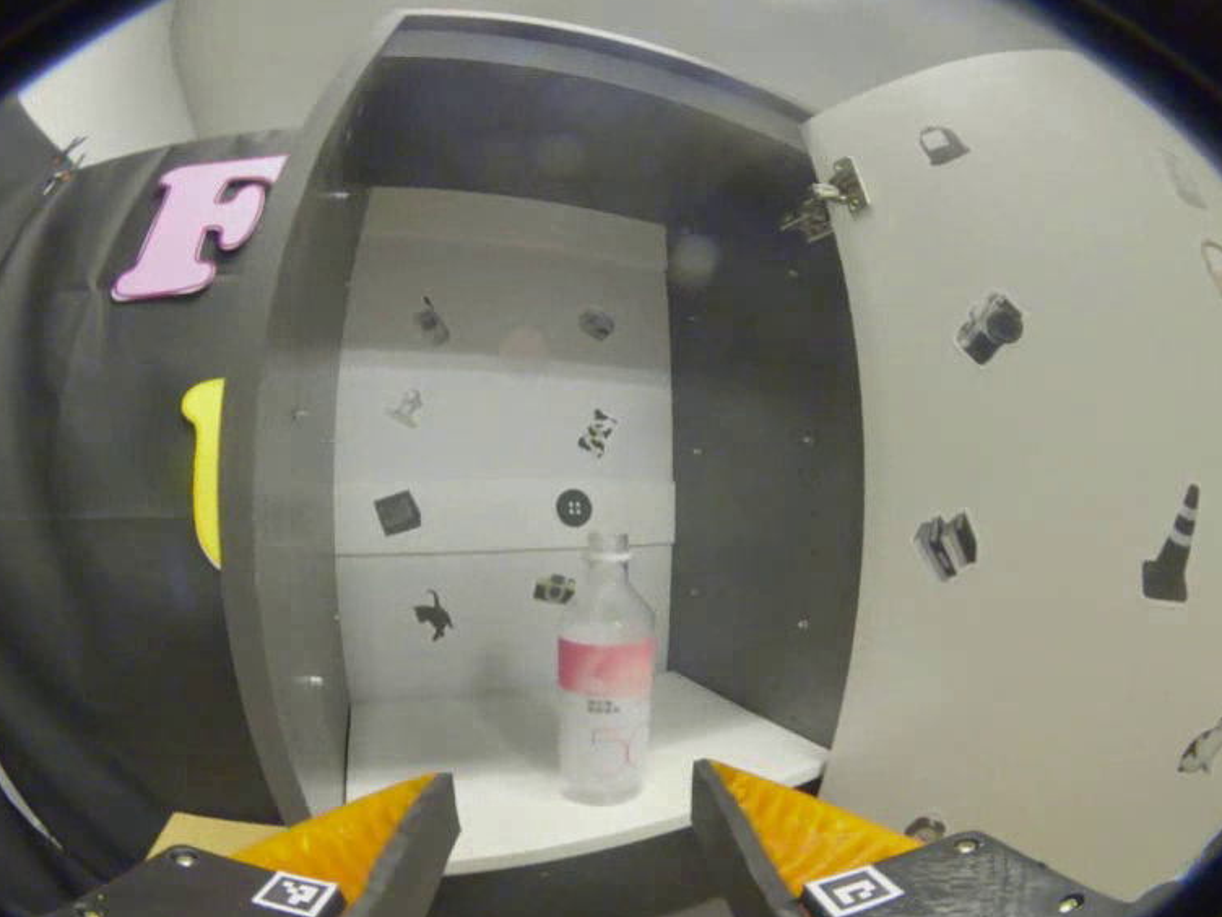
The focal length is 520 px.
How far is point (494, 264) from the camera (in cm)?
50.9
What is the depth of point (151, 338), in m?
0.510
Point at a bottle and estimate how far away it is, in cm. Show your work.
Pixel: (605, 675)
Edge pixels: (556, 670), (654, 670)
Span in the image = 654 - 556 = 98 px
Actual span ≈ 6.2 cm
Distance = focal length · actual span / span in the image = 520 · 6.2 / 98 = 32.9 cm
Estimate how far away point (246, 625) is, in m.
0.170
